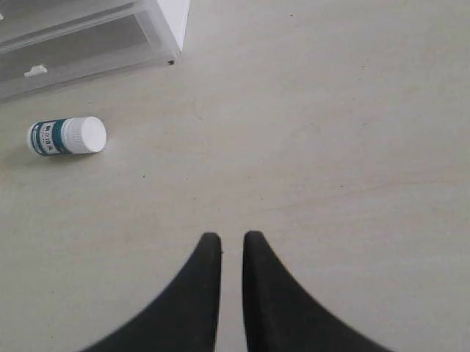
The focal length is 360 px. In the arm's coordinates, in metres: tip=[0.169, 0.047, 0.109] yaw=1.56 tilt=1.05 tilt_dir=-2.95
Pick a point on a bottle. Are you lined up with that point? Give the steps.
Bottle: pixel (66, 136)
Spot straight below the gripper: (296, 340)
Offset right in the picture ≈ -0.200 m
Offset up in the picture ≈ 0.186 m
Picture right, in the arm's axes = (cos(yaw), sin(yaw)) = (cos(1.56), sin(1.56)) = (0.011, 1.000)
Picture up, in the arm's axes = (-sin(yaw), cos(yaw)) = (-1.000, 0.011)
Move = offset right × picture right + offset up × picture up = -0.200 × (0.011, 1.000) + 0.186 × (-1.000, 0.011) = (-0.188, -0.198) m
New position = tip + move = (0.169, 0.047) + (-0.188, -0.198) = (-0.019, -0.151) m
Distance to move = √((-0.188)² + (-0.198)²) = 0.273 m
Lined up (within 0.02 m)? 0.273 ≥ 0.02, so no
